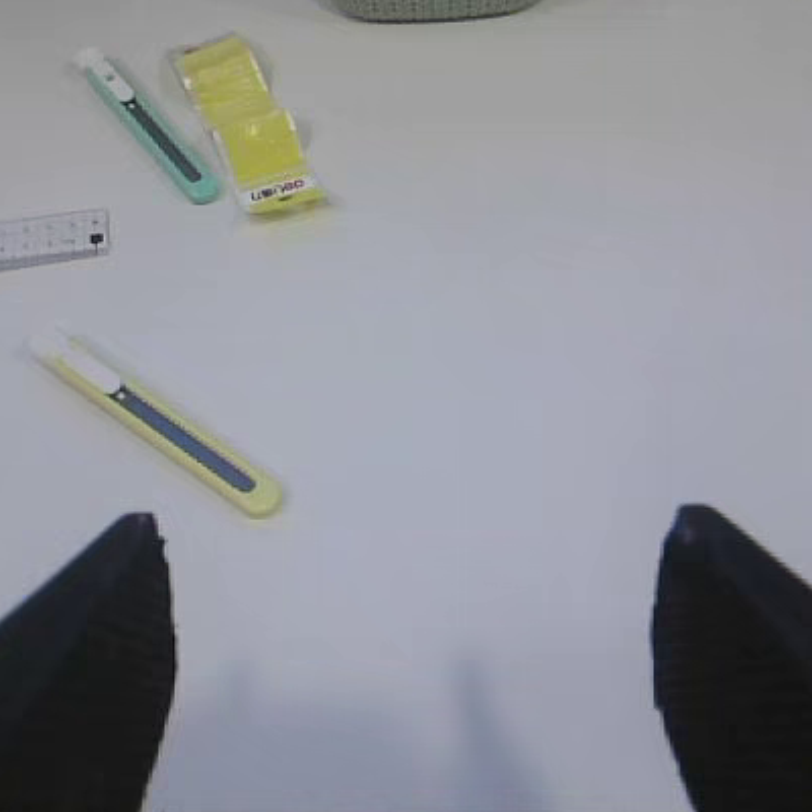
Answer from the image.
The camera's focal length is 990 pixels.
Query: does the yellow knife at (159, 427) fall within 60cm of gripper tips
Reply YES or NO.
Result: YES
